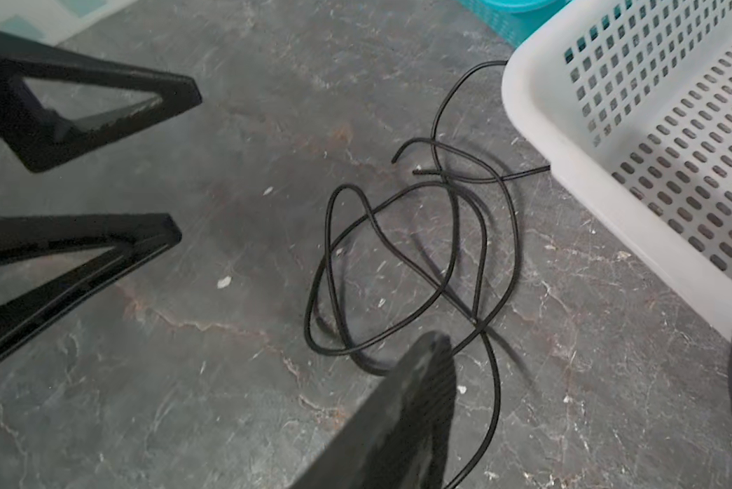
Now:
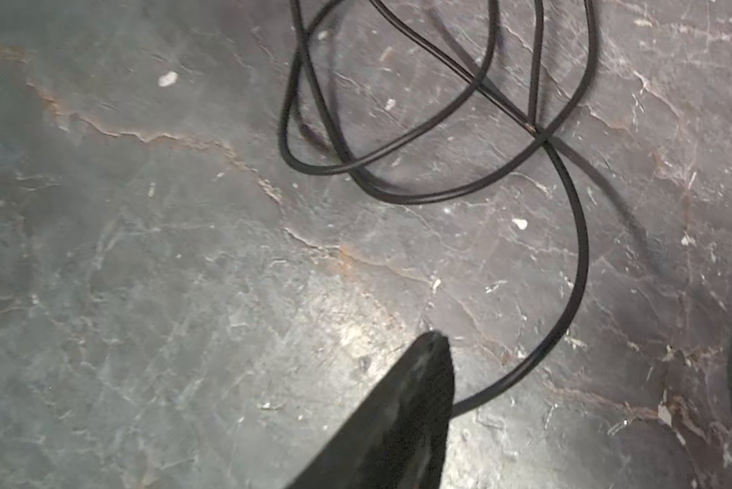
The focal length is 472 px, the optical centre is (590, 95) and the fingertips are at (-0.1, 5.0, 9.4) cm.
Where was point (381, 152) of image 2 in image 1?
[374, 340]
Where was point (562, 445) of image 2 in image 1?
out of view
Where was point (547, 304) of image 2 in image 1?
[473, 447]
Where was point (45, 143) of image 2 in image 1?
[124, 331]
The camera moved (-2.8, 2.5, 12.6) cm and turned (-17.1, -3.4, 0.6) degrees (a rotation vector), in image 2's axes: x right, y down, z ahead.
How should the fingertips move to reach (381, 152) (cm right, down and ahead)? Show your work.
Same point in image 1: (374, 340)
Lens distortion: small
Corrected for the turn = (374, 340) rotated by (17.1, 3.4, -0.6) degrees = (428, 179)
Shift in x = 428 - 381 = 47 px
Pixels from centre = 428 - 590 = -162 px
Depth = (focal length * move right - pixels from centre * move ahead) / shift = (472 * (-2.8) - (-162) * 12.6) / 47 = (-1321.6 - (-2041.2)) / 47 = 719.6 / 47 = 15.3 cm
Right of the camera = (x - centre x) * depth / focal length = (381 - 590) * 15.3 / 472 = -6.8 cm
Down from the camera = (y - centre y) * depth / focal length = (152 - 95) * 15.3 / 472 = 1.8 cm
From the fingertips = (right, down, depth) - fingertips = (-6.8, 1.8, 15.3) - (-0.1, 5.0, 9.4) = (-6.7, -3.2, 5.9) cm
Would the fingertips close on that exact spot? no
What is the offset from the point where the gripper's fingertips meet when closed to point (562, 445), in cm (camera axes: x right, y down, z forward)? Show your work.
Same point in image 1: out of view, so can't triangulate
Estimated depth ~ 14.4 cm
Right of the camera ~ -0.9 cm
Down from the camera ~ 10.0 cm
From the fingertips = (right, down, depth) - fingertips = (-0.9, 10.0, 14.4) - (-0.1, 5.0, 9.4) = (-0.8, 5.0, 5.0) cm
Would the fingertips close on that exact spot? no
